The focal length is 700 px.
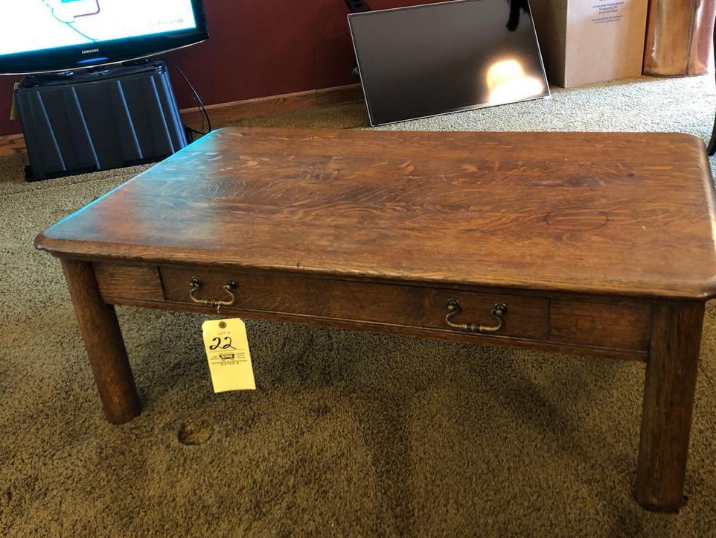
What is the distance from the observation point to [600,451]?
3.68 ft

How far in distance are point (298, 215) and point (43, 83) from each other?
1904 millimetres

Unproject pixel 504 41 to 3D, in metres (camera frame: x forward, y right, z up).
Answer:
(3.01, 0.64, 0.98)

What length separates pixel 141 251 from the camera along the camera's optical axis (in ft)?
3.49

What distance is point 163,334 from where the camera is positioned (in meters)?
1.58

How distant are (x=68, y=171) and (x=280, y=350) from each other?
163 cm

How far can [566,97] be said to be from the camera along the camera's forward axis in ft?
9.81

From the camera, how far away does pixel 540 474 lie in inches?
42.8

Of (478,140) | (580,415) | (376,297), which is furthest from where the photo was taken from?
(478,140)

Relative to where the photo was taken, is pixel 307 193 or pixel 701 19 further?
pixel 701 19

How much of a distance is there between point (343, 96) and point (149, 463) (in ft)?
7.82

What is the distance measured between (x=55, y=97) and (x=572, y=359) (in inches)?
82.5

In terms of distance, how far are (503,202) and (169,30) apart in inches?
80.5

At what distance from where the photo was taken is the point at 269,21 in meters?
3.07

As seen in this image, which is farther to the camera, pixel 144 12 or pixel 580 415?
pixel 144 12

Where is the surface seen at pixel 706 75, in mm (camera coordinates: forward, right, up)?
(3092, 1570, 870)

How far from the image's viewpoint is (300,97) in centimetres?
322

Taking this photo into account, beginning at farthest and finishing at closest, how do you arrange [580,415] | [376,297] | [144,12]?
[144,12] → [580,415] → [376,297]

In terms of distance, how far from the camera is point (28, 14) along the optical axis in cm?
257

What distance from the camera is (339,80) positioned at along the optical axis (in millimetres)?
3249

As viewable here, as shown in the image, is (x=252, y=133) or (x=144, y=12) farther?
(x=144, y=12)

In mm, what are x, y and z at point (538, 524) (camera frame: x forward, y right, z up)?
(998, 262, -371)

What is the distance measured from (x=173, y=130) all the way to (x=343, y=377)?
1682 mm
